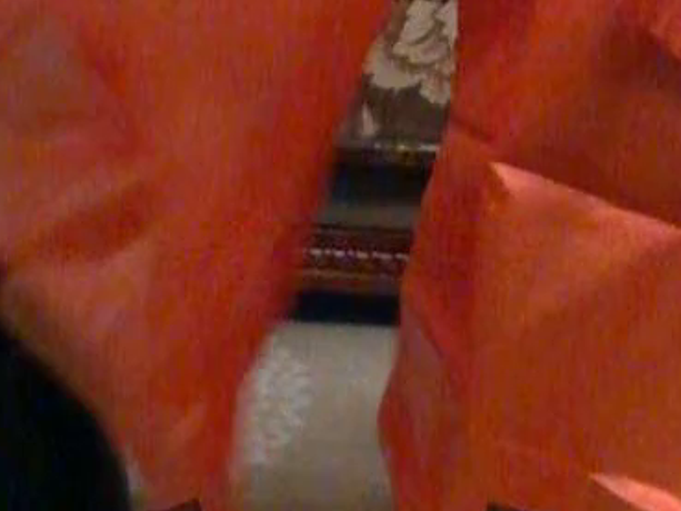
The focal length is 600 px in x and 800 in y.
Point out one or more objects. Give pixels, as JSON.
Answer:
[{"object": "hanging bag", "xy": [672, 331]}]

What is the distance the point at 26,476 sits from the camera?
17.76 inches

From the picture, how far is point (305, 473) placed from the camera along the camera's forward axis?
78.1 centimetres

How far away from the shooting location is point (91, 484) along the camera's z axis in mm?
502

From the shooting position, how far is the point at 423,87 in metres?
0.89

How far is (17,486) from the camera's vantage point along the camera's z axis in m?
0.45

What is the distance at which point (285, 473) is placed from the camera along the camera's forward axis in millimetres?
779
